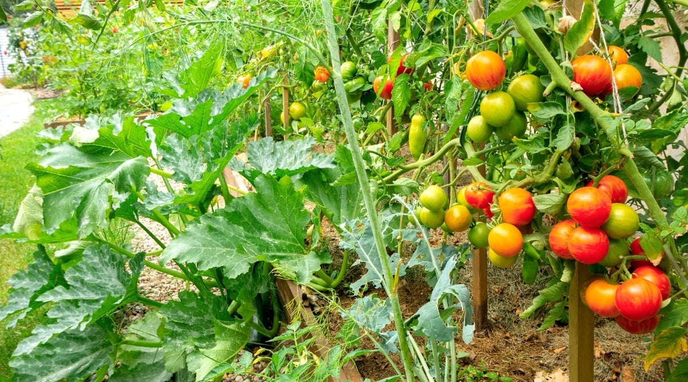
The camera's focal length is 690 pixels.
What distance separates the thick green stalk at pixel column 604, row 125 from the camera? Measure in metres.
0.89m
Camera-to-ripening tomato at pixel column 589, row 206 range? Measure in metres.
0.89m
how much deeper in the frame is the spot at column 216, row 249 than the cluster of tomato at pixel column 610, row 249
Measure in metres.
0.46m
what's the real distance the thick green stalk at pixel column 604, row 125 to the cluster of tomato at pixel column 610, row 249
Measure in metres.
0.17m
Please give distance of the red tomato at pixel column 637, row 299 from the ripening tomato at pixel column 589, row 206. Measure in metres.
0.13m
